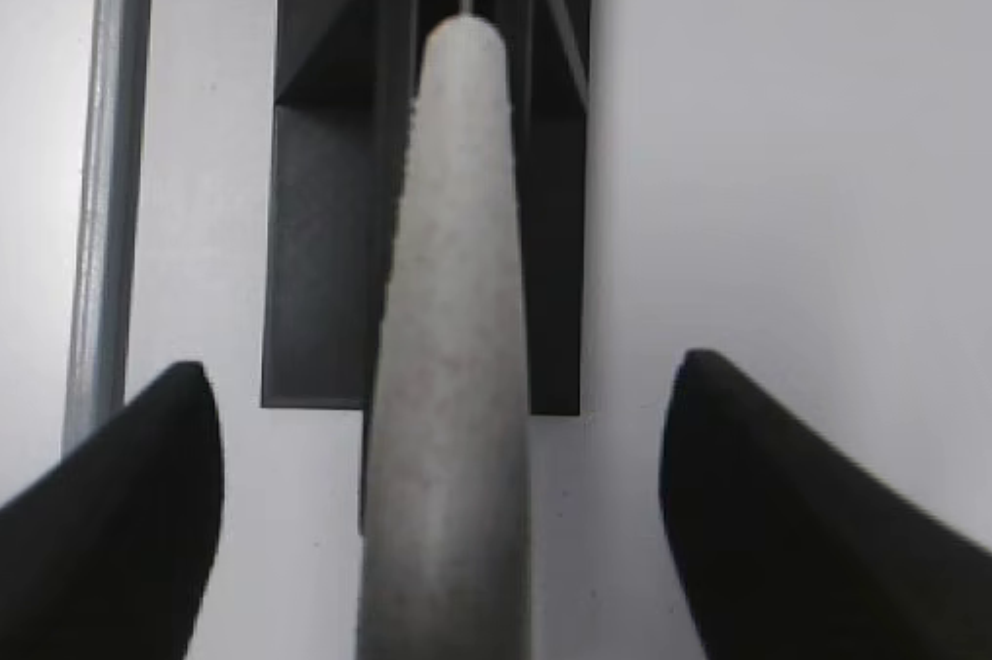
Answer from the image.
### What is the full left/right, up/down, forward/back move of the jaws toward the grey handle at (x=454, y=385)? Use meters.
0.000 to the right, then 0.018 up, then 0.016 back

